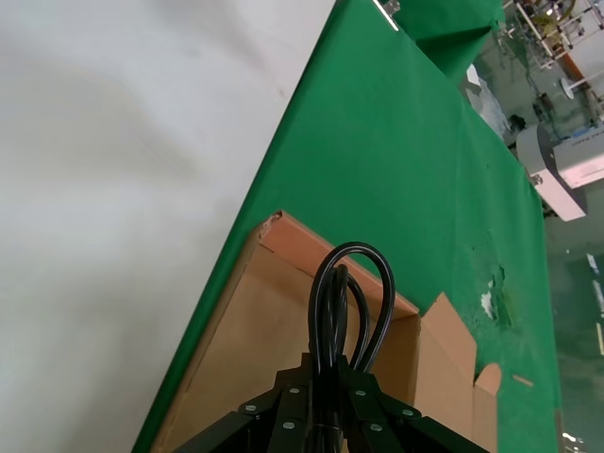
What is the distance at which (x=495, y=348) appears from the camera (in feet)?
1.714

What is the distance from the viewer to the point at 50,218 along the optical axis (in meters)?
0.238

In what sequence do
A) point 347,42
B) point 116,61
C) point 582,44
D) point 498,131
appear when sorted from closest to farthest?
point 116,61 < point 347,42 < point 498,131 < point 582,44

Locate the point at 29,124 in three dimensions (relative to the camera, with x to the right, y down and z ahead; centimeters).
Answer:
(-18.7, -7.1, 24.9)

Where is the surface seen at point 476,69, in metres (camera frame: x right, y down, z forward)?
(1.579, -1.466, 3.363)

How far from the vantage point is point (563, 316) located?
2631 mm

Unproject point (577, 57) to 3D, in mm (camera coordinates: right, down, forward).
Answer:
(3532, -2225, 4729)

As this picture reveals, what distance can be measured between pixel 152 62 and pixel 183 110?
50mm

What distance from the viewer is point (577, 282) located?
3.029 meters

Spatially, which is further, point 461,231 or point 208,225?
point 461,231

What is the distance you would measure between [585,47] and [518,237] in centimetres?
554.1

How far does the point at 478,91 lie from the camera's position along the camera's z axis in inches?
122.35

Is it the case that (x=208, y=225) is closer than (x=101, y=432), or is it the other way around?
(x=101, y=432)

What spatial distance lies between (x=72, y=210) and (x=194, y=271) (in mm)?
94

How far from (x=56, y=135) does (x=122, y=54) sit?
101 millimetres

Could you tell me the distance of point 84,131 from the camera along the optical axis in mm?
270

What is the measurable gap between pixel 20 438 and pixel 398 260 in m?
0.379

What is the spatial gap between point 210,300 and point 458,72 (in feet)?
4.020

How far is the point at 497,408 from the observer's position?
479 millimetres

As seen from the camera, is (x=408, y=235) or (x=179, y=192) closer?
(x=179, y=192)

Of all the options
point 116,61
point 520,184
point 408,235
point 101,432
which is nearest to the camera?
point 101,432

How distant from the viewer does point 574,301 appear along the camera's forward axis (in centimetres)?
285.7

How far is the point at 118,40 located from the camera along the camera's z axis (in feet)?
1.029
